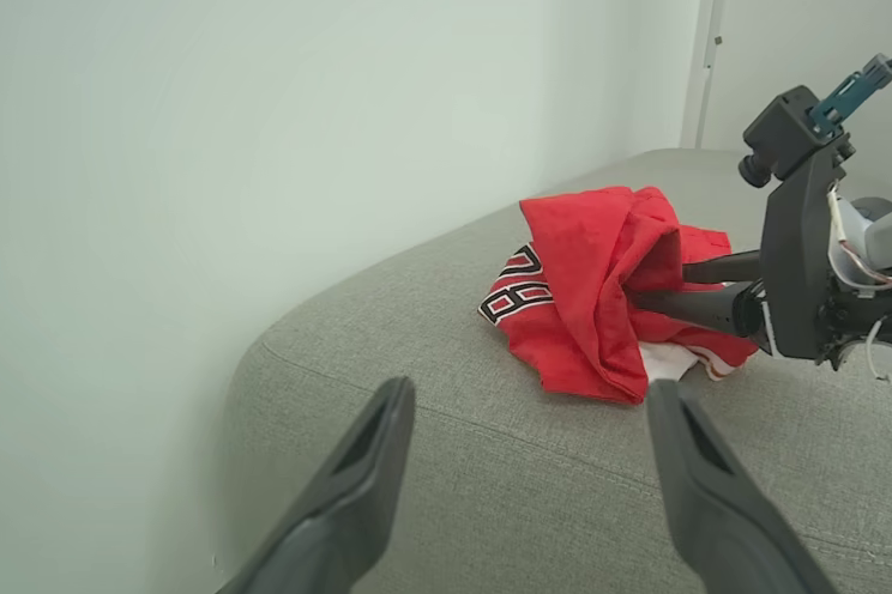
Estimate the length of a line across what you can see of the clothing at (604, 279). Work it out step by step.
Real span ≈ 13.7 cm
Edge pixels: (582, 193), (636, 403)
Span in the image = √((636 - 582)² + (403 - 193)²) = 217 px
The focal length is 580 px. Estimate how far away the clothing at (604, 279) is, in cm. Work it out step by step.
Depth = focal length × real span / span in the image = 580 × 13.7 / 217 = 36.6 cm
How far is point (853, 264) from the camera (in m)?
0.275
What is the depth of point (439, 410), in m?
0.374
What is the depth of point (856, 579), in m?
0.299
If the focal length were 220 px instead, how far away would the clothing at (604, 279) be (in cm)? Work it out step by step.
Depth = focal length × real span / span in the image = 220 × 13.7 / 217 = 13.9 cm
